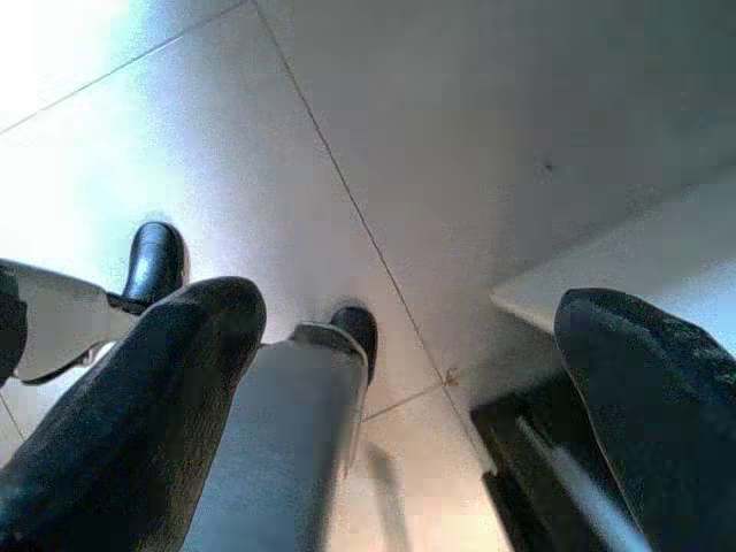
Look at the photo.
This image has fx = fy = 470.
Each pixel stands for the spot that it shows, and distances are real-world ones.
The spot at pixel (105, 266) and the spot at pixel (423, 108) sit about 50.1 cm from each other.
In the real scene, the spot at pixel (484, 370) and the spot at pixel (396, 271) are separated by 19.2 cm, point to point.
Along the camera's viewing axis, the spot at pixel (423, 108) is 64.1 cm out.
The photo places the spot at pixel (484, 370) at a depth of 67.3 cm.
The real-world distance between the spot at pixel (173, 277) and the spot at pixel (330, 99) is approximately 32.6 cm.
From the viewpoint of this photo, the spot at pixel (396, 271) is 66.6 cm away.
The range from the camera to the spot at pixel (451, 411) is 68.2 cm.
